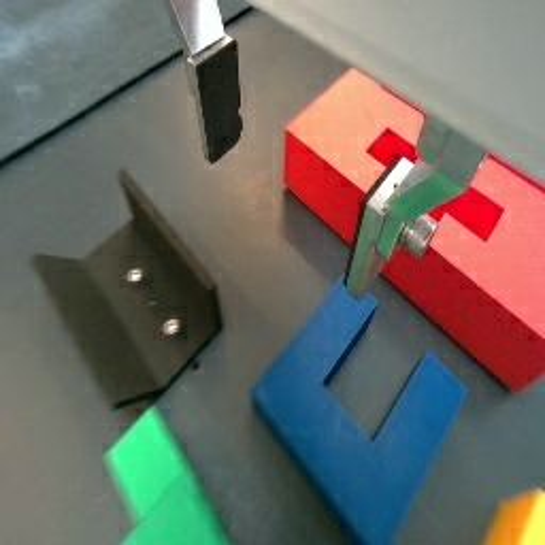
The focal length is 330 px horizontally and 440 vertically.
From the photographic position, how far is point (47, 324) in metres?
0.265

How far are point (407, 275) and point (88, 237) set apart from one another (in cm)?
28.0

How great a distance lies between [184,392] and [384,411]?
14.5cm

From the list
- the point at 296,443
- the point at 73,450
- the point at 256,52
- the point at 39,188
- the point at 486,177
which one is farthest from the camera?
the point at 256,52

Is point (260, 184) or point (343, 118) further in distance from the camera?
point (260, 184)

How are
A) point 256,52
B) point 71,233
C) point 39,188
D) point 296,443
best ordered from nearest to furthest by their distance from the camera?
1. point 296,443
2. point 71,233
3. point 39,188
4. point 256,52

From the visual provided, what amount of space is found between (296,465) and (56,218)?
27.5cm

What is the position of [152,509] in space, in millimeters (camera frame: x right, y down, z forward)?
(-42, 66, 122)

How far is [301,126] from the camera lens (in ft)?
0.942

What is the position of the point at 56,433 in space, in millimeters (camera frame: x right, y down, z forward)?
(-147, 84, 229)

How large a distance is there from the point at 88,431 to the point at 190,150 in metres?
0.224

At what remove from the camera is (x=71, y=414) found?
0.235 meters

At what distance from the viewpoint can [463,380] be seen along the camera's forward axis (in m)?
0.247

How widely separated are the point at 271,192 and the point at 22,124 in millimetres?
267

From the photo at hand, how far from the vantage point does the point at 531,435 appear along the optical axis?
0.755 feet

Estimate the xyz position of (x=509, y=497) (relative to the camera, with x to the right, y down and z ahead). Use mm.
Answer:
(158, 110, 214)

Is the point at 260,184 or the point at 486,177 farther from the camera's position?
the point at 260,184

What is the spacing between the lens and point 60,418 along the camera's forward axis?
0.234m

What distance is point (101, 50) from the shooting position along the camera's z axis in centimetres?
38.0

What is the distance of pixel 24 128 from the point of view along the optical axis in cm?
34.5

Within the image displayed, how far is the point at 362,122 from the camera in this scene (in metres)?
0.290

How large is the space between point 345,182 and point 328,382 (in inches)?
4.63

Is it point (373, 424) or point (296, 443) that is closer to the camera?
point (296, 443)
